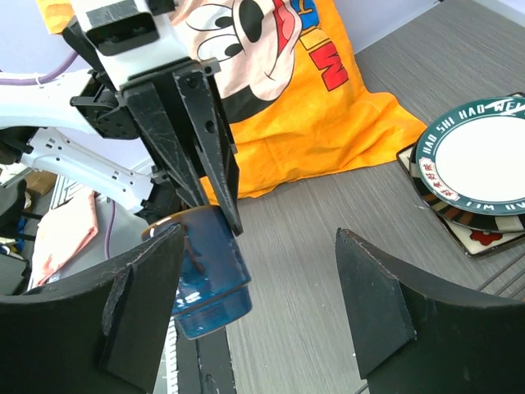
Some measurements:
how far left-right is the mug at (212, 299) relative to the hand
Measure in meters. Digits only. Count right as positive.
-0.030
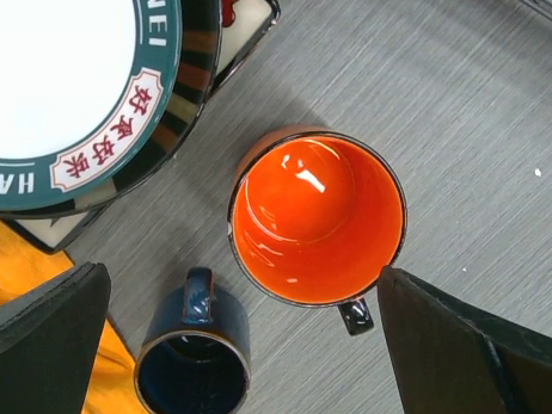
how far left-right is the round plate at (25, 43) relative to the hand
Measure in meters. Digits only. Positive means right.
-0.120
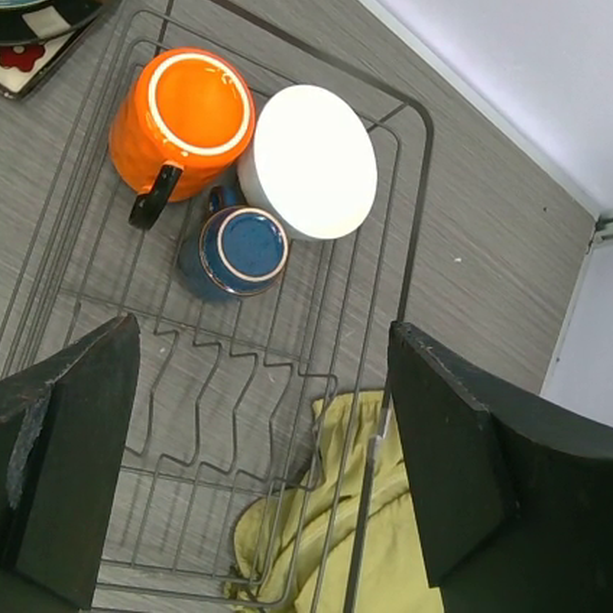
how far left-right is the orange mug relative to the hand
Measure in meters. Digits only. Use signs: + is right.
-0.056
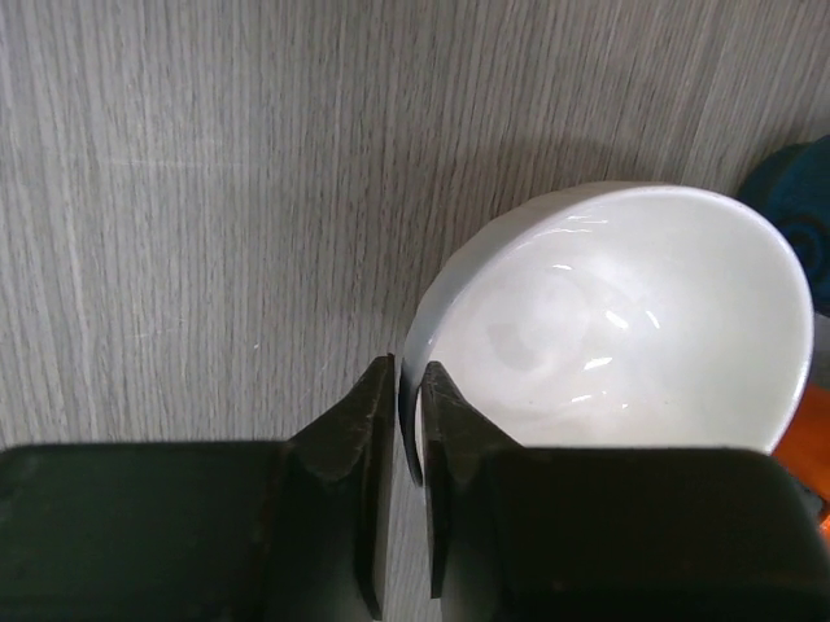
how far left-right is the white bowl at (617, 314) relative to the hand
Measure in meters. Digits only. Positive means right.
0.070
